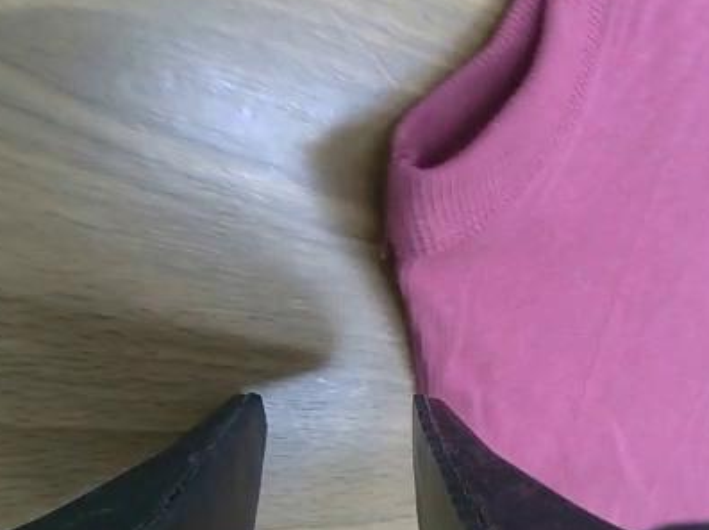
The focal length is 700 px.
How long is a straight line from the fingertips to the ribbed cloth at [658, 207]? No need to be exact.
Something like 12 centimetres.
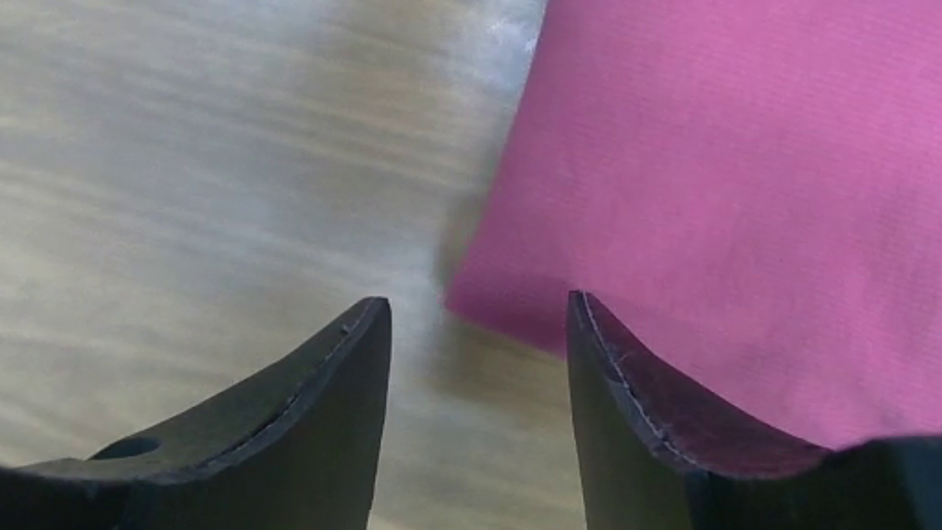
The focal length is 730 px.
How long is a straight line from the fingertips to the red cloth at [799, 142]? No need to be exact.
Something like 8 centimetres.
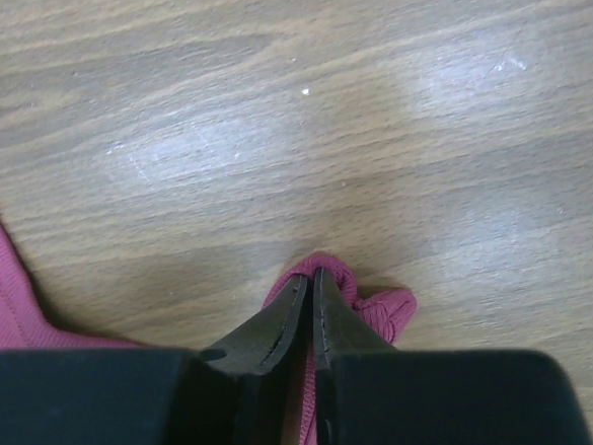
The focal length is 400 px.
How long is a straight line from the fingertips to the red cloth at [388, 310]? No need to be exact.
Something like 3 centimetres.
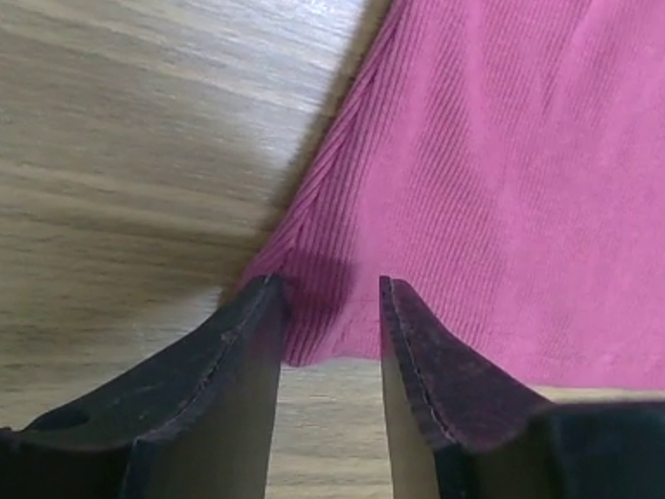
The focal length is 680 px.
How long is a straight line from the fingertips to the ribbed cloth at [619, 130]? No need to be exact.
Something like 11 centimetres.
